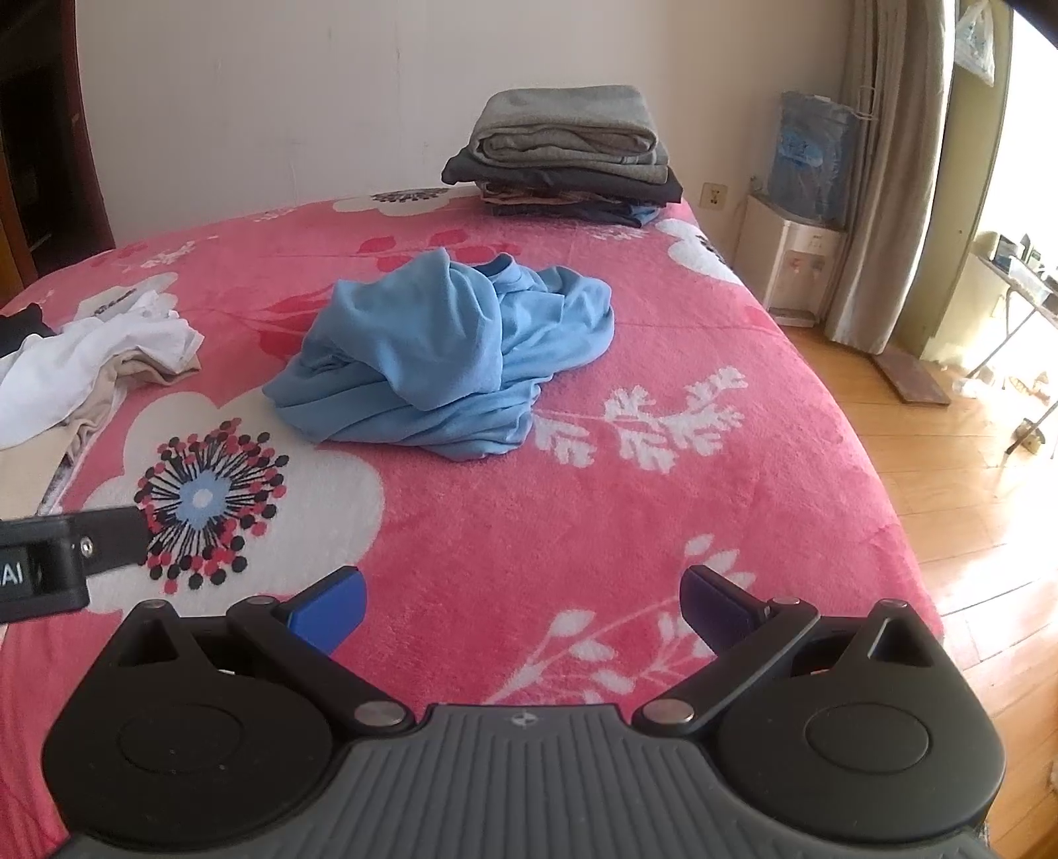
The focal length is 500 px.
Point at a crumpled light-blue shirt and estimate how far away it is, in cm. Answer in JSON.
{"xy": [443, 357], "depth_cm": 27.4}
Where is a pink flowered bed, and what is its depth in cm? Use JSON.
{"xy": [661, 501], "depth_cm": 27.8}
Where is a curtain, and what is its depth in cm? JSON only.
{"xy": [887, 165], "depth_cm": 94.0}
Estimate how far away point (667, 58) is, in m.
1.064
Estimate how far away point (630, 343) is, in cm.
38.8
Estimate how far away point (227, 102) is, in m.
1.052
